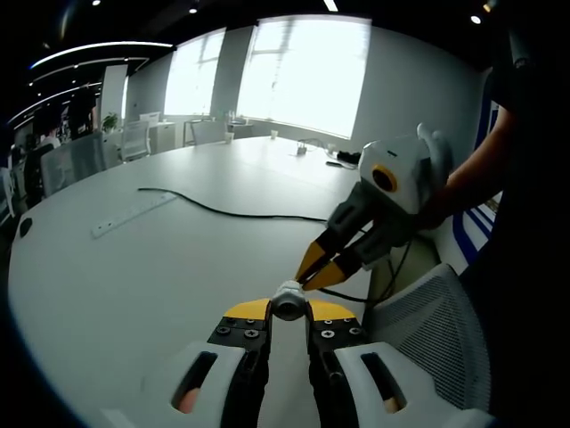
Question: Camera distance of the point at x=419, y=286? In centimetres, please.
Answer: 22.0cm

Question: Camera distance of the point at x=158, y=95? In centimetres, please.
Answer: 334.1cm

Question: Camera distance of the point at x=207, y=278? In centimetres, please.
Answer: 29.9cm

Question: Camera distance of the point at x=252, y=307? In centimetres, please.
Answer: 9.8cm

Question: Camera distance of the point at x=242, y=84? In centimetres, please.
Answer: 255.1cm

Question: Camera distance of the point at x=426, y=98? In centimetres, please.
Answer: 153.1cm

